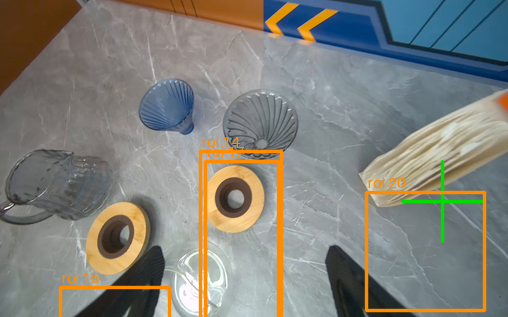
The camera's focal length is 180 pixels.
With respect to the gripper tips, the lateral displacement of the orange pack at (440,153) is 9.0 inches right.
